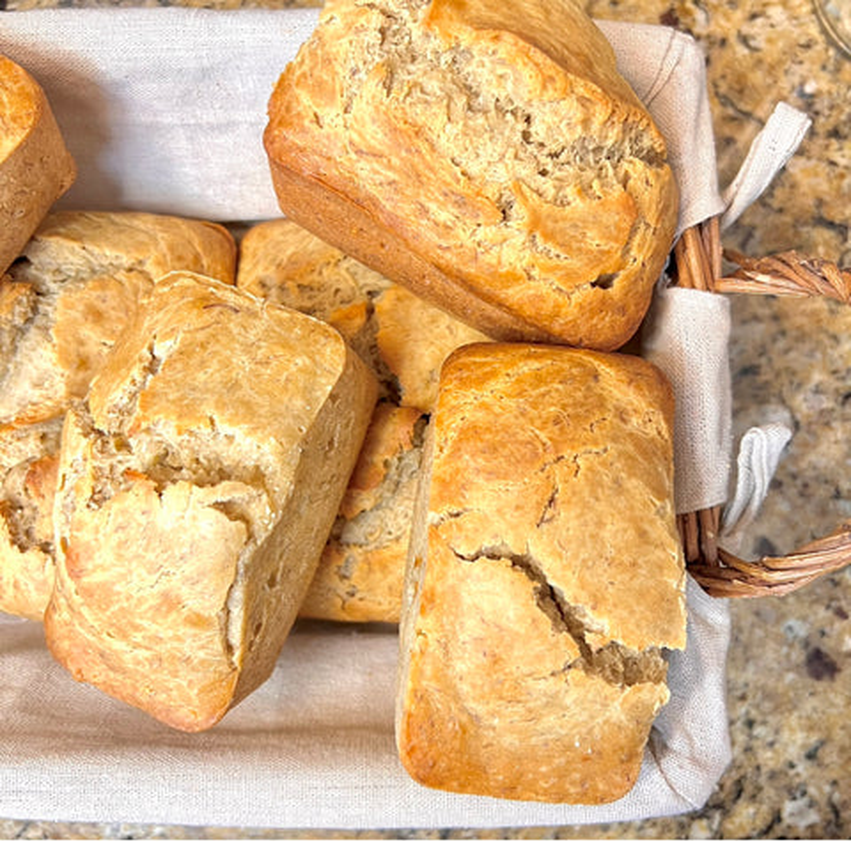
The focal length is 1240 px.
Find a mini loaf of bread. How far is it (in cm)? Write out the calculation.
Location: (539, 575)
Edges: (518, 798), (564, 348)
Apparent size = √((564 - 518)² + (798 - 348)²) = 452 px
Real size ≈ 13.5 cm
Distance from the camera = focal length · real size / apparent size = 1240 · 13.5 / 452 = 37.0 cm
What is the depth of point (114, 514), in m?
0.371
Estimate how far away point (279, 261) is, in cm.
45.4
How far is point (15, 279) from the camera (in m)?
0.437
